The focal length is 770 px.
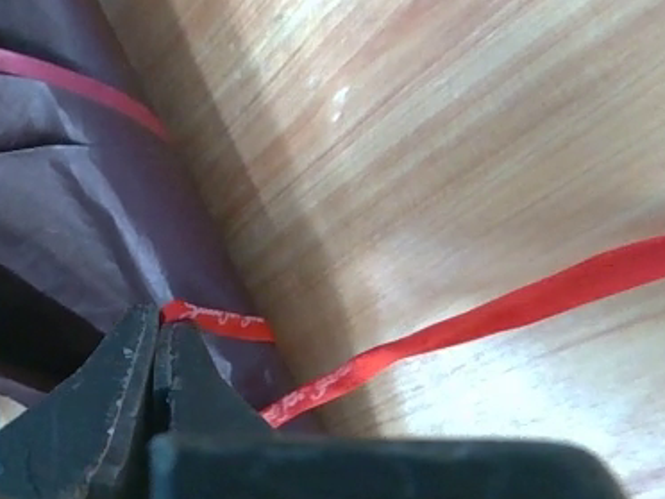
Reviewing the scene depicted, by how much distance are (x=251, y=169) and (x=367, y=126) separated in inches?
1.36

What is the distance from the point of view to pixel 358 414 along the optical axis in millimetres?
183

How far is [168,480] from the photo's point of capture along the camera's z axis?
0.108ft

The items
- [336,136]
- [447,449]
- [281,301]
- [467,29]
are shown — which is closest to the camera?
[447,449]

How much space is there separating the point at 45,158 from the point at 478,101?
85 millimetres

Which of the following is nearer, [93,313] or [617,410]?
[617,410]

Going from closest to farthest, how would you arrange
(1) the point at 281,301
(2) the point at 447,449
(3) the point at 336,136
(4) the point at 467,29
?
(2) the point at 447,449 → (4) the point at 467,29 → (3) the point at 336,136 → (1) the point at 281,301

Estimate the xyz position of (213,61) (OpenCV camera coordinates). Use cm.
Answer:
(-2.8, -4.4, 17.6)

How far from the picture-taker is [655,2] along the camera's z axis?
4.85 inches

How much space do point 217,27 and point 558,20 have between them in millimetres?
76

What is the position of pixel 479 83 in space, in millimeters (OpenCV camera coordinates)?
(25, -30, 142)

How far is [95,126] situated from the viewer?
0.501ft

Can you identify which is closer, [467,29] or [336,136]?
[467,29]

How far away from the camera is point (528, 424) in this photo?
0.158 meters

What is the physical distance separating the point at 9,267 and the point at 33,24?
0.182ft

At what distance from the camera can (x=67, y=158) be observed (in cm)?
15.0

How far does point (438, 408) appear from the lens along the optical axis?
16.9 cm

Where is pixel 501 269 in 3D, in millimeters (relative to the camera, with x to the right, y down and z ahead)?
(30, 4, 151)

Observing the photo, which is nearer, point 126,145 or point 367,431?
point 126,145

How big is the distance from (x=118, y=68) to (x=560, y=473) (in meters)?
0.153

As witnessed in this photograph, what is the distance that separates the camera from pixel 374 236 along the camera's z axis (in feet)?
0.542

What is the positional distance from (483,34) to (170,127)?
8.5 centimetres

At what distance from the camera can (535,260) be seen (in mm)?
147
